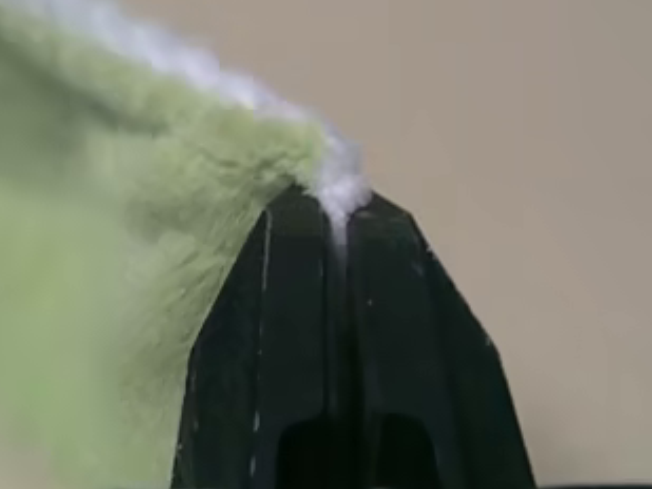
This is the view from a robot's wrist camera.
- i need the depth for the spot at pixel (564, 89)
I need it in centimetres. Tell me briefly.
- Around 38.1 centimetres.
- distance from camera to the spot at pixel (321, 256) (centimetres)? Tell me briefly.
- The depth is 10.5 centimetres.
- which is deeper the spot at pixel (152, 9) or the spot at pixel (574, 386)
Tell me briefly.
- It would be the spot at pixel (152, 9).
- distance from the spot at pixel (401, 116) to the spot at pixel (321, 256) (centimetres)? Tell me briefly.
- Around 26.1 centimetres.
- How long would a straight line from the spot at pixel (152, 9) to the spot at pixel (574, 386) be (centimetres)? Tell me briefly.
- approx 25.7 centimetres
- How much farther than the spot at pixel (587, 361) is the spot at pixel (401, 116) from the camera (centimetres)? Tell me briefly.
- By about 7.0 centimetres.
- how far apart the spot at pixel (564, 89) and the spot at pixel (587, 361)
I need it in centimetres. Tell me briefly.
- Estimated: 14.5 centimetres.
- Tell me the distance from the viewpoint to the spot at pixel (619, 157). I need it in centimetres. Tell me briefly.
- 35.4 centimetres, roughly.
